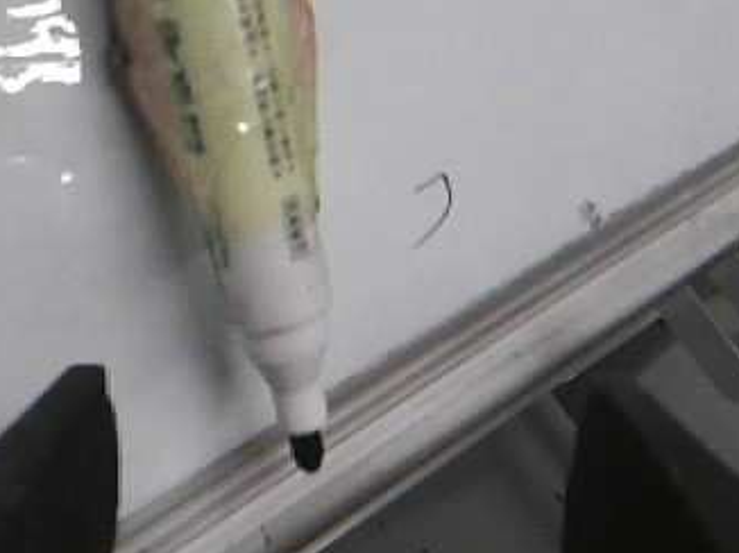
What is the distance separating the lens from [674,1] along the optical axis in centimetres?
22.7

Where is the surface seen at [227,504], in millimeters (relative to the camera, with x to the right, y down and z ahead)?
(-24, 38, 198)

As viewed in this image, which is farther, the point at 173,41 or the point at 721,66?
the point at 721,66

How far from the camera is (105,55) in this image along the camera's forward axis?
0.170m

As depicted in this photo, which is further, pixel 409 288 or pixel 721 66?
pixel 721 66

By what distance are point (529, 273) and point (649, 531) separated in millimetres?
127

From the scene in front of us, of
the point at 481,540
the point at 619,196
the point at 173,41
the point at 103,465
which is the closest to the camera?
the point at 103,465

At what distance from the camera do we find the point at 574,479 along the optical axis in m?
0.117

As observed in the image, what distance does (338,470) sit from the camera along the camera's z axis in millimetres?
203

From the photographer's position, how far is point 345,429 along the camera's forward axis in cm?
20.6

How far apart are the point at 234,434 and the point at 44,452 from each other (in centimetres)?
10.6

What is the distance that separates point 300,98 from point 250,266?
0.026m

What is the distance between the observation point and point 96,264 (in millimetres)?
178

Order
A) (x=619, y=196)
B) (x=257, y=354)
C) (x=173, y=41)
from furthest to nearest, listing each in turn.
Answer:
(x=619, y=196), (x=257, y=354), (x=173, y=41)

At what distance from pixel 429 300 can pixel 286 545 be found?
50 mm

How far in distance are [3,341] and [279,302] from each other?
1.72 inches

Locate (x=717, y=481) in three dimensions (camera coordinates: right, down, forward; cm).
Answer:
(2.8, 1.6, 9.4)

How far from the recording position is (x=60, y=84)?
6.60 inches

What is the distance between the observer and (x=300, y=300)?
168mm

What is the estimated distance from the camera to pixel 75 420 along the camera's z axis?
0.099 m

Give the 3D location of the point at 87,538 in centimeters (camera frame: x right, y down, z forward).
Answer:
(-2.4, 2.2, 10.0)

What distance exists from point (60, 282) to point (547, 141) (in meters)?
0.098

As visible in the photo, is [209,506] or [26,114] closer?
[26,114]
